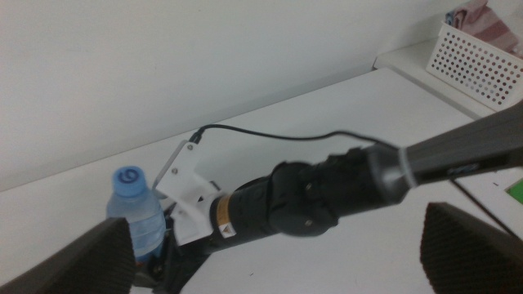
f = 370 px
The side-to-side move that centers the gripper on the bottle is 14.3 centimetres to the left.
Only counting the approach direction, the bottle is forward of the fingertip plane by 25.5 centimetres.
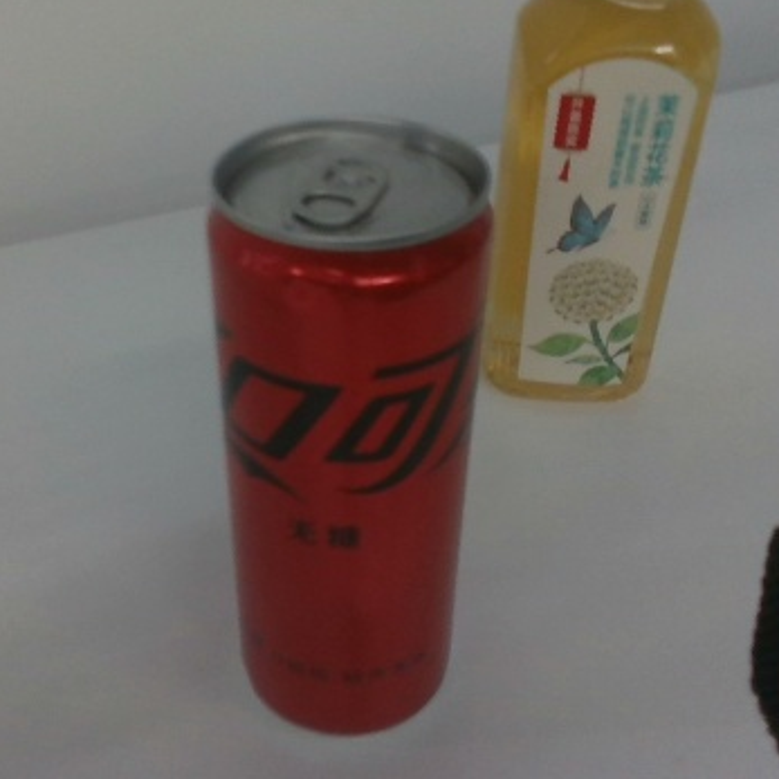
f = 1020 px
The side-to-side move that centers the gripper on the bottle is 8.3 centimetres to the right.
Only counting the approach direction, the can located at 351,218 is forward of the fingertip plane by 8.8 centimetres.
